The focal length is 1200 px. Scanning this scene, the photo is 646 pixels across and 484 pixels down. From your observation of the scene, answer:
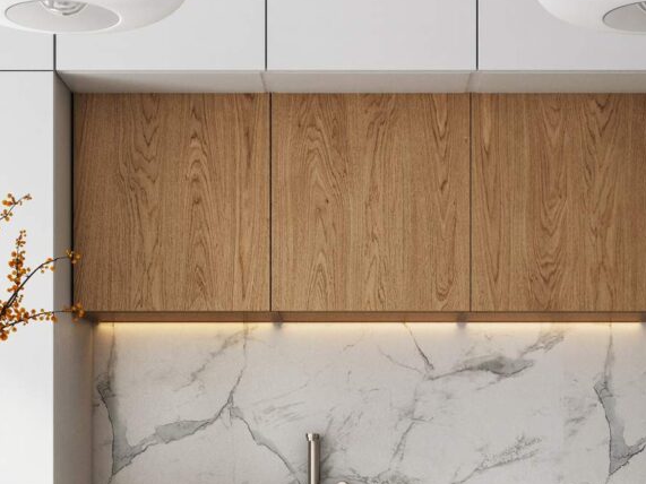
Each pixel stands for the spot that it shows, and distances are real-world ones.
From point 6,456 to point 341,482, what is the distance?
105 cm

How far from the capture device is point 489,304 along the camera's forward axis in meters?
3.43

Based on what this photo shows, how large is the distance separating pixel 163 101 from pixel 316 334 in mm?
876

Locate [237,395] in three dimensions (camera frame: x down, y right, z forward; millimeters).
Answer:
(482, -270, 3766)

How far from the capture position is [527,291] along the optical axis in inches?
135

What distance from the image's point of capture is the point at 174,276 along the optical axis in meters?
3.46

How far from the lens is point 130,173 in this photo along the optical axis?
3.49 meters

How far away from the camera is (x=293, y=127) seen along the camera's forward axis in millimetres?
3491

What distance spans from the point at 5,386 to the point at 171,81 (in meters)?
0.96

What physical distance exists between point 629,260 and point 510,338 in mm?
510

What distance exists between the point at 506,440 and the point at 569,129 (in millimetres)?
992

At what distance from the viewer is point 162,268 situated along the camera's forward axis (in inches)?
136

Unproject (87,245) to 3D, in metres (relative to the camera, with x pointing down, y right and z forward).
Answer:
(0.01, -0.68, 3.47)

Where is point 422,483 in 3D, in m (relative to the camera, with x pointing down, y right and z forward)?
(0.75, 0.31, 3.72)

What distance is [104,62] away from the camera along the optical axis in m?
3.30

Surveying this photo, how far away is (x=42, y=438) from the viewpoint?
3.23m

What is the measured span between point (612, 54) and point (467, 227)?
2.07 ft

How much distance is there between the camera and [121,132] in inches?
138
